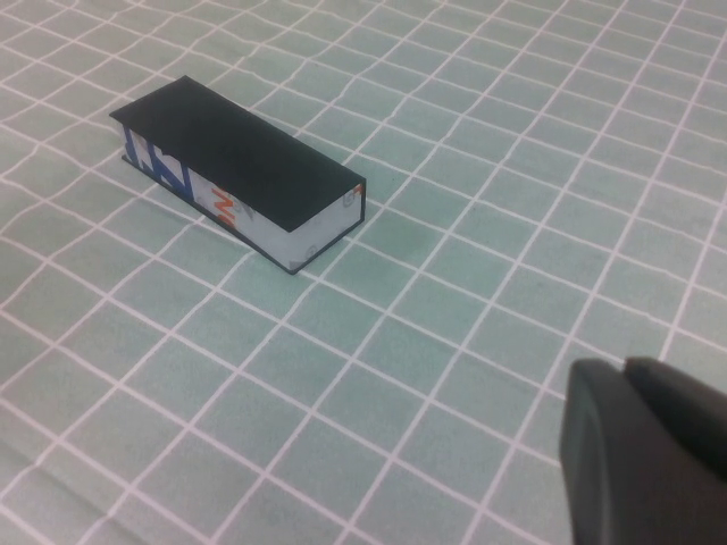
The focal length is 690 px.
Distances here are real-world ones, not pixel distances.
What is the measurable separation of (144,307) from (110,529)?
13.3 centimetres

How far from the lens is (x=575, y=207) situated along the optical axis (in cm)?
47.5

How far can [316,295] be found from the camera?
41.6cm

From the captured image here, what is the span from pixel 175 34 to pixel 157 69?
0.057m

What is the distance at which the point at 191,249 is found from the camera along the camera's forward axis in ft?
1.436

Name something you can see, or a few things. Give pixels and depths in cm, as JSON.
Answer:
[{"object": "case", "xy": [239, 170], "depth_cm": 43.4}]

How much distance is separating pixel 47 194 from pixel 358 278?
22.0cm

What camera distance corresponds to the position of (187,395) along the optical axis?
367mm

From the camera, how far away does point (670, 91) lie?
574 millimetres

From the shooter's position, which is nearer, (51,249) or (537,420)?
(537,420)

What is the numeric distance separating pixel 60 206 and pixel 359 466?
0.271 m

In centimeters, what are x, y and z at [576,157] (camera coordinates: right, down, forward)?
(15.9, -9.6, 51.3)

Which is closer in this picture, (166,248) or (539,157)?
(166,248)

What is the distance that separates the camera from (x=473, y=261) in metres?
0.438

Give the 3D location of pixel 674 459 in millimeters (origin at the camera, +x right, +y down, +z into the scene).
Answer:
(39, 21, 86)

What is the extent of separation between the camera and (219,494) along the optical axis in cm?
33.1

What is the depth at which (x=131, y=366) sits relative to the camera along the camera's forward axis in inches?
14.88

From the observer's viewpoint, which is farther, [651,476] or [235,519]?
[235,519]
